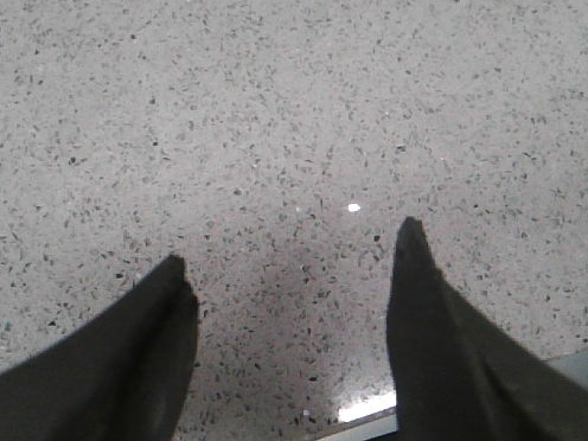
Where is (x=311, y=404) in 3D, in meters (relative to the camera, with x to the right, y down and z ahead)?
(0.006, 0.067, 0.220)

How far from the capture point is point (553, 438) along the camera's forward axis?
6.7 cm

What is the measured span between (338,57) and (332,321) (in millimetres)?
118

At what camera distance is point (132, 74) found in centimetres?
25.2

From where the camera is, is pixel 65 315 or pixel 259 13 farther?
pixel 259 13

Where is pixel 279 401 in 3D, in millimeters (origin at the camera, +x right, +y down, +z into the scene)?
(-5, 66, 220)

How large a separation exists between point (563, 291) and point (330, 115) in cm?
11.9

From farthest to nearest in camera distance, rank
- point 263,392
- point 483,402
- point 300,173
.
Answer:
point 300,173, point 263,392, point 483,402

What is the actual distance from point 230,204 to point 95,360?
0.527 feet

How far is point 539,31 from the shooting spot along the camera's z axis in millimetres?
268

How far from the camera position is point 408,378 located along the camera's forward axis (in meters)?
0.113

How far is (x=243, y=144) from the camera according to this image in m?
0.246

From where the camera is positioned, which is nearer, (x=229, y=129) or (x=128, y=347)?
(x=128, y=347)

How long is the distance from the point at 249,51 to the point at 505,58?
11.8 cm

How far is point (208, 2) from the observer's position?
0.264m

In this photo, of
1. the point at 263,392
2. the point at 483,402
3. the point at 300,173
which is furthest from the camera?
the point at 300,173

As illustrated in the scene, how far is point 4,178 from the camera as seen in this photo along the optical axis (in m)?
0.237

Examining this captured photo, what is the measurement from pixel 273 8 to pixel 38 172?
0.412 feet

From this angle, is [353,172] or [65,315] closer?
[65,315]

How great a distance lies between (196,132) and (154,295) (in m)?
0.156

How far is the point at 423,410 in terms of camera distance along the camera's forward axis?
0.102 m

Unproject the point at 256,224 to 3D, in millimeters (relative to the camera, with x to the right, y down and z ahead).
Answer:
(-15, 2, 237)

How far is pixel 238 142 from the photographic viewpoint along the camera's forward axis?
246 millimetres
